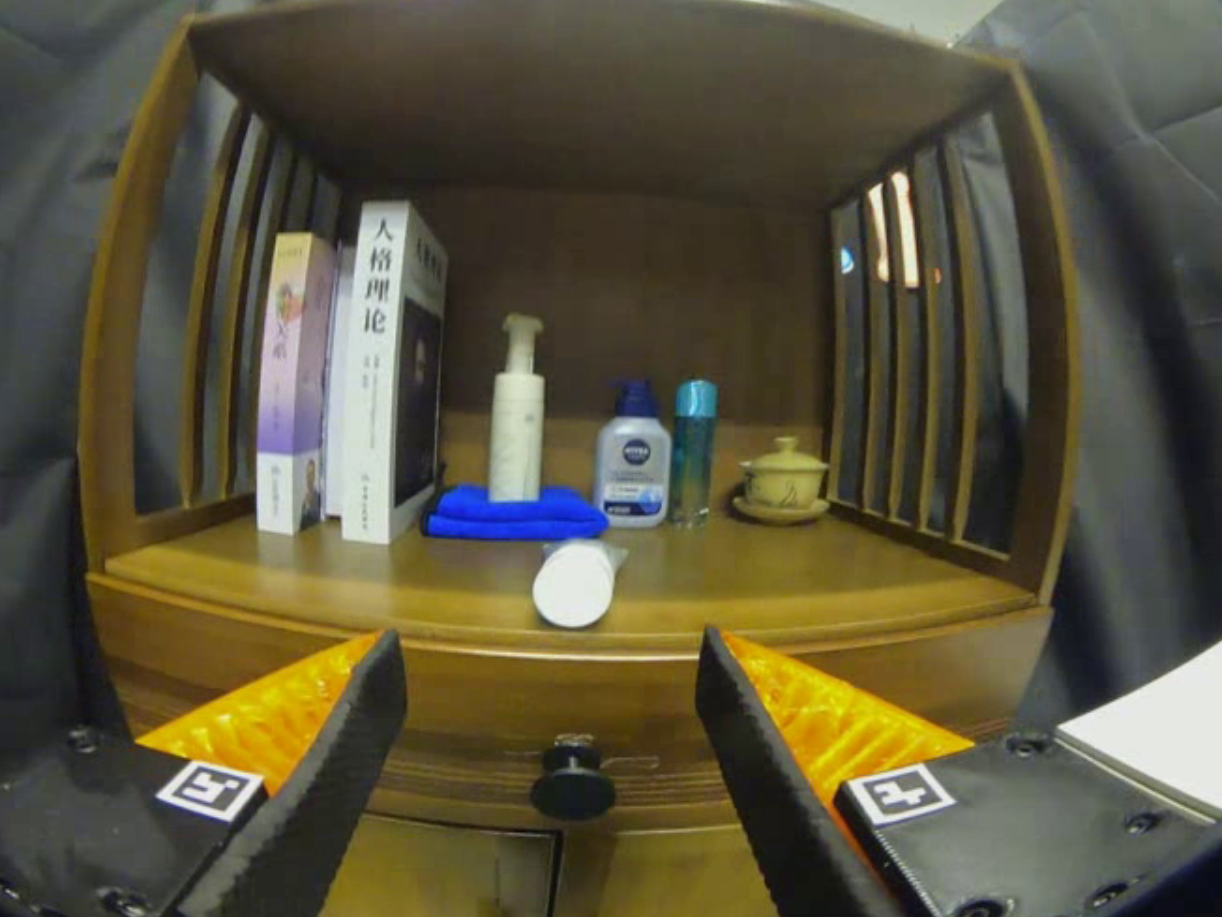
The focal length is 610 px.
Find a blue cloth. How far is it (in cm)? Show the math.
Location: (559, 516)
Endpoints: (434, 511), (602, 514)
Apparent size = sqrt((602 - 434)^2 + (514 - 511)^2) = 168 px
Actual size ≈ 12.6 cm
Depth = focal length * actual size / apparent size = 610 * 12.6 / 168 = 45.8 cm
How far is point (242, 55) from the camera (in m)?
0.309
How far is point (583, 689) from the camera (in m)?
0.243
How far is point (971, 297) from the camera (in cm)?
36.1
